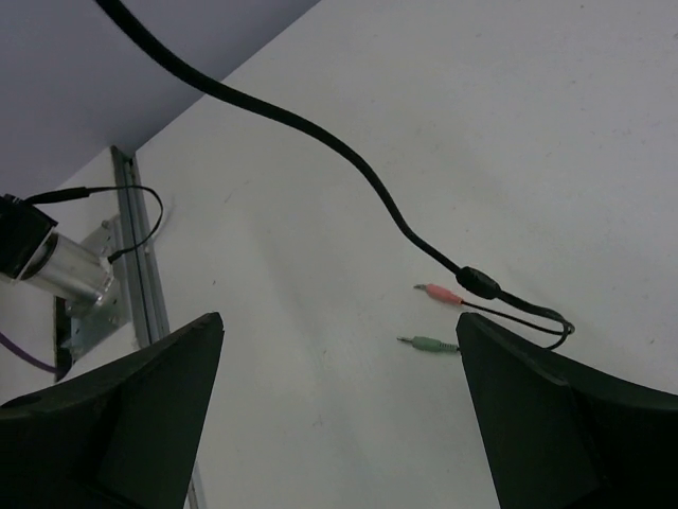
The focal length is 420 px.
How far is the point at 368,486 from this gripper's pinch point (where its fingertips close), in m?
0.185

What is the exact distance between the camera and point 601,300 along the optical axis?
0.891 ft

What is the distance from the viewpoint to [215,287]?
1.432ft

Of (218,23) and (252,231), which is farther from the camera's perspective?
(218,23)

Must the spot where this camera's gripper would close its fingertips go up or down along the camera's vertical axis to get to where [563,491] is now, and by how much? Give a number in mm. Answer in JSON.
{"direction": "down", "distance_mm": 22}

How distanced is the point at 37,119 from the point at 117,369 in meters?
0.710

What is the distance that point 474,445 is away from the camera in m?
0.263

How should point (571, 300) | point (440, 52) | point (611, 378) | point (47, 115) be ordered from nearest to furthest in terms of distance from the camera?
point (611, 378), point (571, 300), point (440, 52), point (47, 115)

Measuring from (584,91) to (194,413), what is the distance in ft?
1.289

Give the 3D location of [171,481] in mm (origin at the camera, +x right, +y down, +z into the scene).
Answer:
(-44, 57, 105)

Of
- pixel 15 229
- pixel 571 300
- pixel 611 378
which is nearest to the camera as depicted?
pixel 611 378

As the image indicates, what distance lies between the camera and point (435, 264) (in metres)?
0.338

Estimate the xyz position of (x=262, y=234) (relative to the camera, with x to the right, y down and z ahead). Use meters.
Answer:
(-0.087, -0.024, 0.444)

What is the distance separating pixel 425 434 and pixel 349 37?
1.659 ft

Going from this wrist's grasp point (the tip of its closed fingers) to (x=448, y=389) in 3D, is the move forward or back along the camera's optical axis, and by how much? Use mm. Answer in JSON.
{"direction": "forward", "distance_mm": 138}

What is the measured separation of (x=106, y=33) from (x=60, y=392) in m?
0.671

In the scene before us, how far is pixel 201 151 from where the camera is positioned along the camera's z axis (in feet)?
1.912

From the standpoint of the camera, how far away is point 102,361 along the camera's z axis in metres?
0.449

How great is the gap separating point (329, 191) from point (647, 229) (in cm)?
27.3

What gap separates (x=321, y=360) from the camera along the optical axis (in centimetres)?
34.1

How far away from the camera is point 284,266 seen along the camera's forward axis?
409 millimetres

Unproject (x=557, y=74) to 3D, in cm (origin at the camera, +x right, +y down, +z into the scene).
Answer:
(19.6, -16.7, 37.8)

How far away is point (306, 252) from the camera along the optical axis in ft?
1.328

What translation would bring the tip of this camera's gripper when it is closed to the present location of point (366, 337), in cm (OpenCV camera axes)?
(1.9, 4.1, 18.4)

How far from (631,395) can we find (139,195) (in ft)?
2.096

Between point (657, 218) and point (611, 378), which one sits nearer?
point (611, 378)

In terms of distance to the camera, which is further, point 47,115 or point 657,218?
point 47,115
